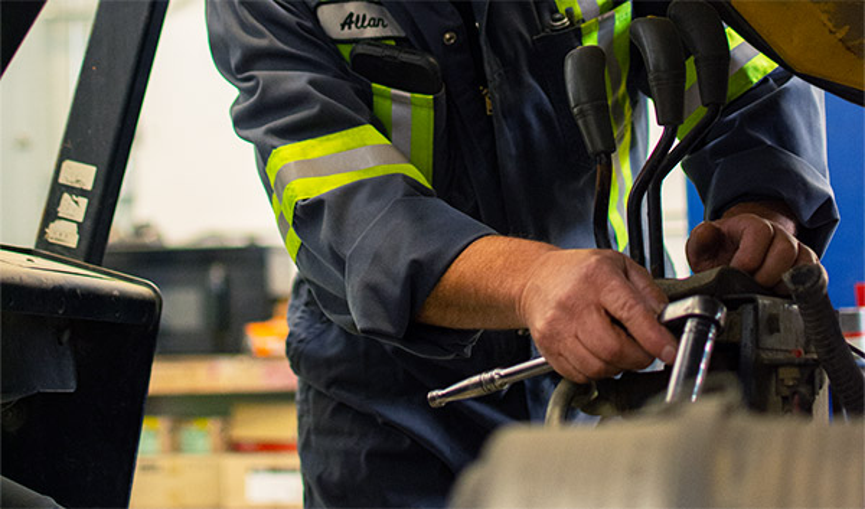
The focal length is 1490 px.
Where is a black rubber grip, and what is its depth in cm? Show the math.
Location: (590, 98)
Edges: (580, 46), (600, 153)
Span in pixels = √((600 − 580)² + (153 − 46)²) = 109 px
Real span ≈ 9.5 cm
Depth = focal length × real span / span in pixels = 1490 × 9.5 / 109 = 129.9 cm
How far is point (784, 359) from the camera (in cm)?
113.6
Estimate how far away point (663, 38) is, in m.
1.27
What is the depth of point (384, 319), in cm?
136.1
